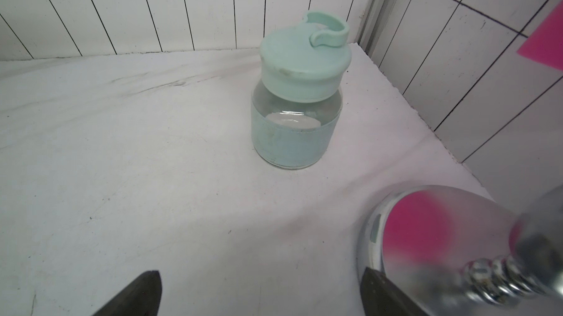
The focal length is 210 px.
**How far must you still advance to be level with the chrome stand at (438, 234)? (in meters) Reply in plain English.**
The along-axis distance from the fingertips to the chrome stand at (438, 234) works out to 0.057 m.

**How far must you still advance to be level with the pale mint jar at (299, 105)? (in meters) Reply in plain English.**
The along-axis distance from the fingertips to the pale mint jar at (299, 105) works out to 0.103 m.

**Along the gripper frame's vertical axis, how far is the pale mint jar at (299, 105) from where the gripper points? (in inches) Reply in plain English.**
The gripper's vertical error to the pale mint jar at (299, 105), expressed in its own frame, is 2.0 in up.

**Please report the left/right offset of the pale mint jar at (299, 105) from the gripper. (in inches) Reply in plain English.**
In the left-right direction, the pale mint jar at (299, 105) is displaced from the claw by 1.1 in to the right.

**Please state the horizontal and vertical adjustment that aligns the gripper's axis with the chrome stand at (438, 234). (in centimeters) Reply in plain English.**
To center the chrome stand at (438, 234) on the tool axis, the gripper moves 13.2 cm to the right and 2.8 cm down.

